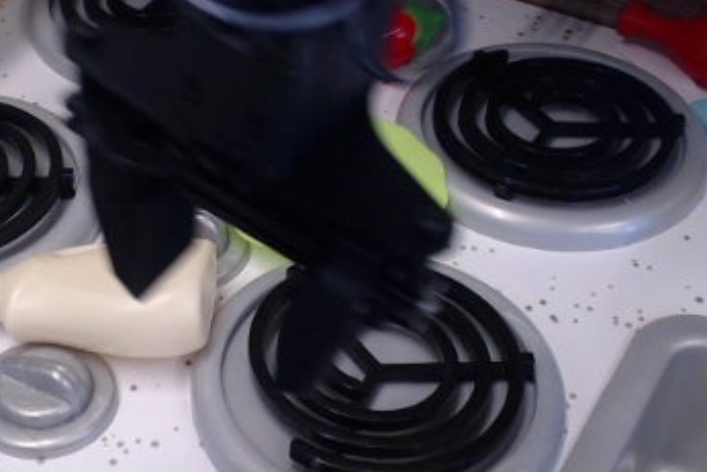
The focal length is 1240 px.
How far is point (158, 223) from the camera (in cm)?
31.6
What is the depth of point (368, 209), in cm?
25.9
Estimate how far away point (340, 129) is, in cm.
27.4
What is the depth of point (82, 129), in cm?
30.3
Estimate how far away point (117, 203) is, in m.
0.30
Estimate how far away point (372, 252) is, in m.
0.27
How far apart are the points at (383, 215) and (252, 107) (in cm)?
3.6
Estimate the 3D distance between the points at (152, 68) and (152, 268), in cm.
6.4
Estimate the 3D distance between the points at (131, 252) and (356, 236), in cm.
6.7
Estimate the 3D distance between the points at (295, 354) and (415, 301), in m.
0.04
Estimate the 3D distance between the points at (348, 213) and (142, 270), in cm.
8.1
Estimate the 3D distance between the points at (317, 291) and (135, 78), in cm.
6.3
